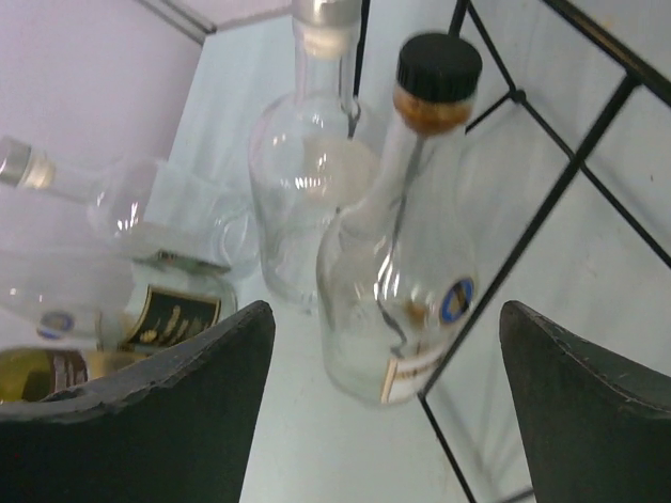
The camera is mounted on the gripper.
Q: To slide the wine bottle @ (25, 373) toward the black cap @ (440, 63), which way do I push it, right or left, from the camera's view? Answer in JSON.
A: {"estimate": "right"}
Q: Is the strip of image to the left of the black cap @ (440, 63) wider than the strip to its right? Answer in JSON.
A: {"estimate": "yes"}
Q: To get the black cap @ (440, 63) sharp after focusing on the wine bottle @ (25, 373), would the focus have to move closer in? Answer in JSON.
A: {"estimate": "yes"}
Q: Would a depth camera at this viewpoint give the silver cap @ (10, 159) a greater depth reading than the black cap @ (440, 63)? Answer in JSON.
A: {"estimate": "yes"}
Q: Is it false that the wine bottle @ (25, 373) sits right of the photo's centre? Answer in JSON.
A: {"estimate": "yes"}
